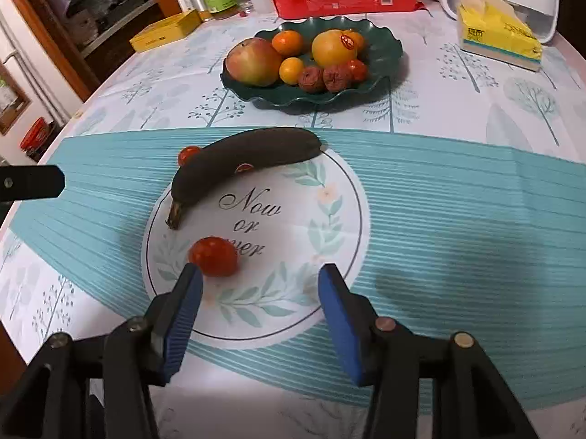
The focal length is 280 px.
<question>Under the convention that brightness falls off with distance from the lens in a depth image, which object shows up more dimly, the red apple or the cherry tomato at 214,254?</question>
<answer>the red apple</answer>
<question>Which border of the frame, right or left, lies nearest the dark green wavy plate at 382,54?</question>
<answer>right</answer>
